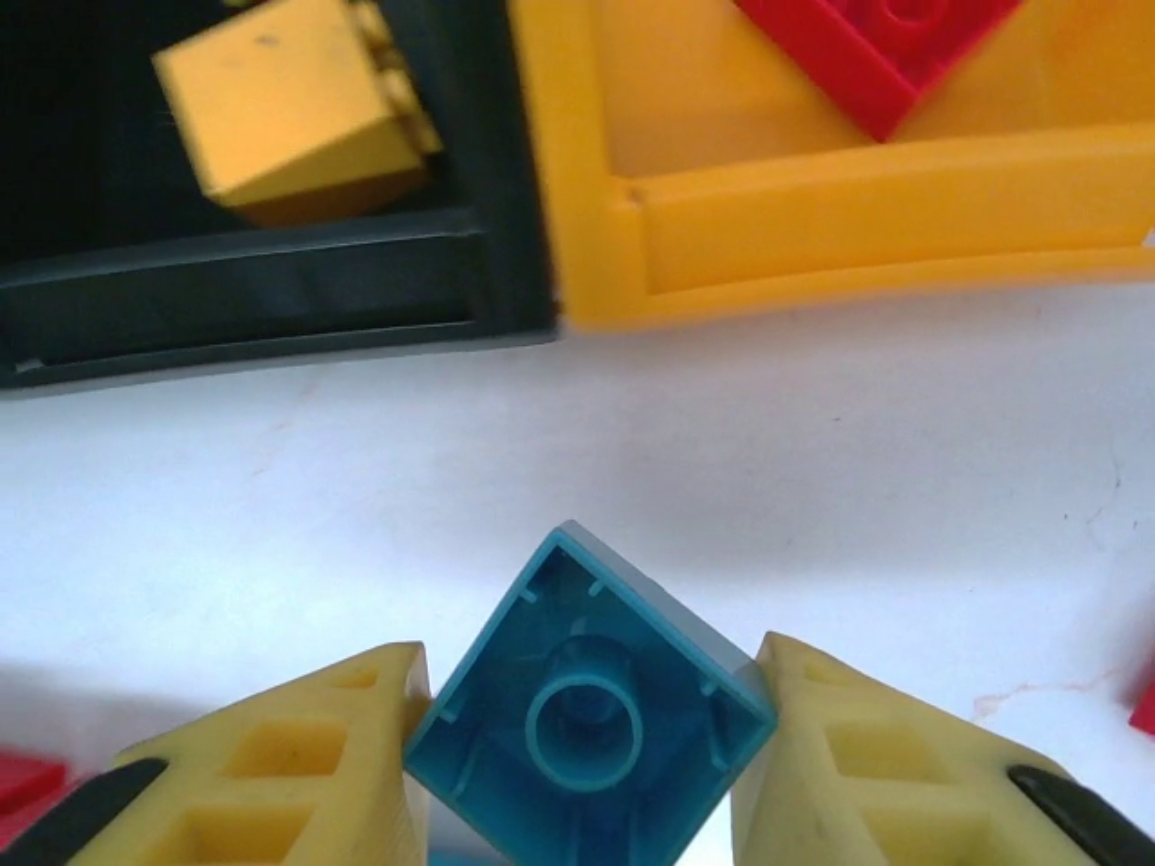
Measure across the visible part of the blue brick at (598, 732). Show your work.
Actual span ≈ 3.3 cm
Edge pixels: (476, 640), (707, 815)
Span in pixels = √((707 − 476)² + (815 − 640)²) = 290 px
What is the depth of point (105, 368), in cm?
13.7
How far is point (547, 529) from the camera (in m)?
0.159
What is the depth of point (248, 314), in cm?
13.0
